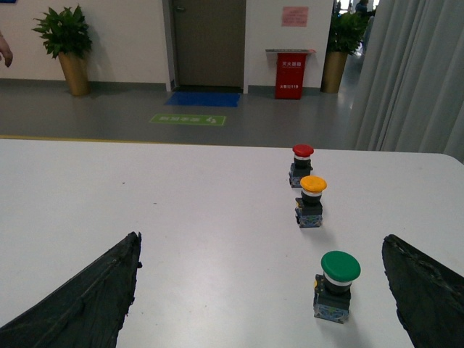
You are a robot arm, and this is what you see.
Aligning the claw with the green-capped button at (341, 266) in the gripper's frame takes 9 cm to the right and 14 cm down.
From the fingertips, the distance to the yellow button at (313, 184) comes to 33 cm.
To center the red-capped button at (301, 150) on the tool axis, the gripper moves 11 cm to the right and 14 cm down.
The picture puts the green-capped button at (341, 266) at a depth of 27 cm.
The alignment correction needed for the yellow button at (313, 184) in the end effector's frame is 11 cm to the right and 14 cm down.
